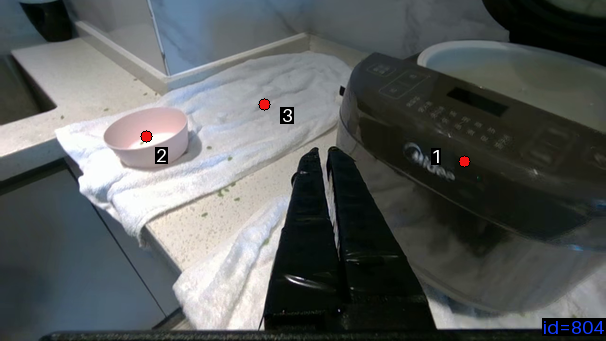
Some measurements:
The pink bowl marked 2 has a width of 12 centimetres.
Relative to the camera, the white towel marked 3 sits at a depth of 60 centimetres.
